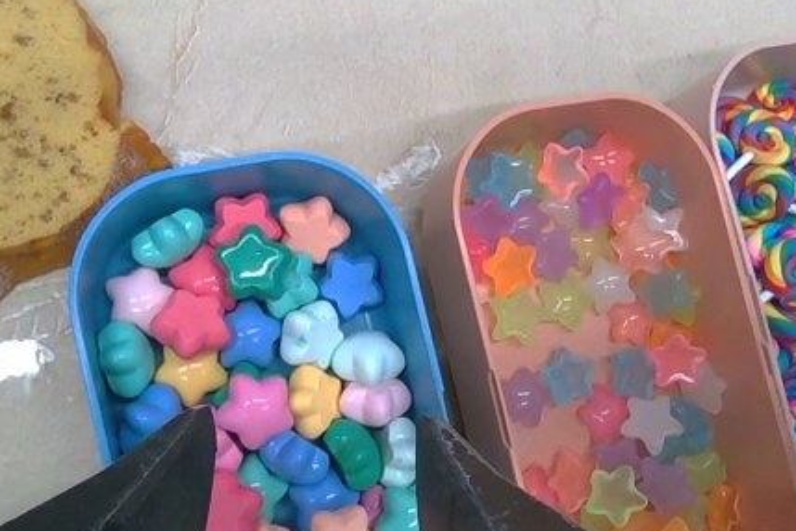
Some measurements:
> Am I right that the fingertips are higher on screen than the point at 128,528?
Yes.
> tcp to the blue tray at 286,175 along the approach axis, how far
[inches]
4.1in.
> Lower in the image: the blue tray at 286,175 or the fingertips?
The fingertips are lower in the image.
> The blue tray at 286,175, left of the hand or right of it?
Going by the photo, left.
